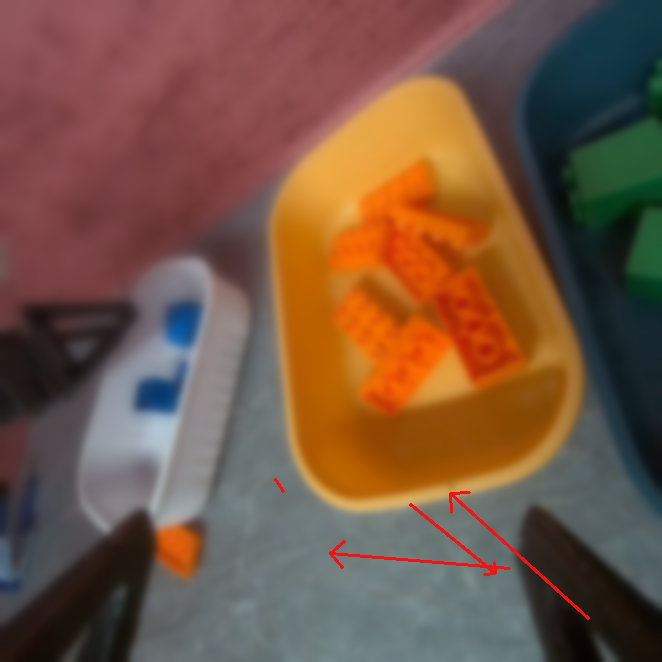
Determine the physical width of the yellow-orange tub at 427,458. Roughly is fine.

Around 164 millimeters

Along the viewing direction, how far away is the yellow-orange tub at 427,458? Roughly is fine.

Around 240 millimeters

